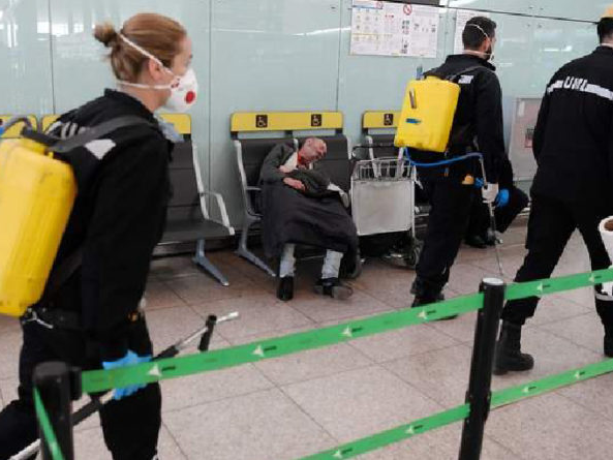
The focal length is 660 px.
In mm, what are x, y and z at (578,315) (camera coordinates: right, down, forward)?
(1678, 530, 4089)

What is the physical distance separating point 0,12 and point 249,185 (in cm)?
196

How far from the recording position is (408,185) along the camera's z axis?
15.5ft

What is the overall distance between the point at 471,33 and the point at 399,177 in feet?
4.41

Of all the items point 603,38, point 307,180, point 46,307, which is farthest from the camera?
point 307,180

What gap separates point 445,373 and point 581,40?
16.9 feet

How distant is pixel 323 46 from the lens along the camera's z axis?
5.27 m

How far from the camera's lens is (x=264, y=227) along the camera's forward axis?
4314 mm

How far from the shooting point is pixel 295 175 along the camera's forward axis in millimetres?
4441

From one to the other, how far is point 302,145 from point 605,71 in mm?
2394

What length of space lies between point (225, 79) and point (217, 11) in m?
0.47

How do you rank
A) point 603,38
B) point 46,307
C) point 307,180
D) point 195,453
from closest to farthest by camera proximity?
point 46,307
point 195,453
point 603,38
point 307,180

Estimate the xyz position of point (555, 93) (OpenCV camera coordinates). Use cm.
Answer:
(115, -63, 306)

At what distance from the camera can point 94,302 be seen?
147cm

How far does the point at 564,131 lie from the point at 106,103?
2.19 m

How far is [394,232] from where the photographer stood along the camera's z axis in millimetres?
4810

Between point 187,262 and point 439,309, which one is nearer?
point 439,309

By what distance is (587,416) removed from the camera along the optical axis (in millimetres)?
2866

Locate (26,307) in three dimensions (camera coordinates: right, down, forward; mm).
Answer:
(-638, 177, 1497)

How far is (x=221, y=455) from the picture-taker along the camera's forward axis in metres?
2.46

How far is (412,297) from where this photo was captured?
14.3 feet

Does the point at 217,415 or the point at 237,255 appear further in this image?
the point at 237,255

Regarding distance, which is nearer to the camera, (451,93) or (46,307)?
(46,307)
